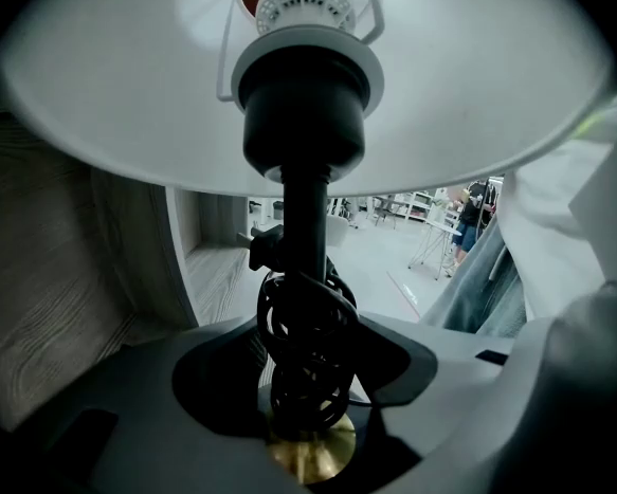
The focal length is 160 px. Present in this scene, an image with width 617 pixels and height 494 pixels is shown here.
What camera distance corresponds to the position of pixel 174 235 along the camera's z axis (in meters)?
0.13

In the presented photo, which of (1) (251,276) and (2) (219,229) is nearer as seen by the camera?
(1) (251,276)

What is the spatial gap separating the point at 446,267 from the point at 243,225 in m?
3.23

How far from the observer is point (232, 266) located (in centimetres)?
34.5

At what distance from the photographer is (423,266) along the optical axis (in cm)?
223.6

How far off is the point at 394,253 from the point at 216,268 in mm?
2689

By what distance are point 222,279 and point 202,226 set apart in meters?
0.18

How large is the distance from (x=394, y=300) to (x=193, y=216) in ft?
5.91

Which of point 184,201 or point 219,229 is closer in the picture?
point 184,201

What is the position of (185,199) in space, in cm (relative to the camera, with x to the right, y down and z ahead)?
(-28.2, -10.8, 30.2)

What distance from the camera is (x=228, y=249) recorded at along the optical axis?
0.39 meters

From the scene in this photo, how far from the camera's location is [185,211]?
1.020 ft

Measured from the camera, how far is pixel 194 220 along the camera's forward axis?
351 millimetres

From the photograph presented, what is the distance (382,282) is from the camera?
1769 mm

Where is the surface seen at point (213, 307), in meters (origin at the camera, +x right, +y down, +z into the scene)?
(-0.162, 0.105, 0.241)

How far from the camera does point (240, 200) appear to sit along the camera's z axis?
1.181 feet

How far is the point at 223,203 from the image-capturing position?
0.36m

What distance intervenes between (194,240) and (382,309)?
1583mm

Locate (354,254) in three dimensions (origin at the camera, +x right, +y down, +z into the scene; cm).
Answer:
(64.5, 10.8, 222.7)

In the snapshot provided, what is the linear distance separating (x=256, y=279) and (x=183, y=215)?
22.9 cm
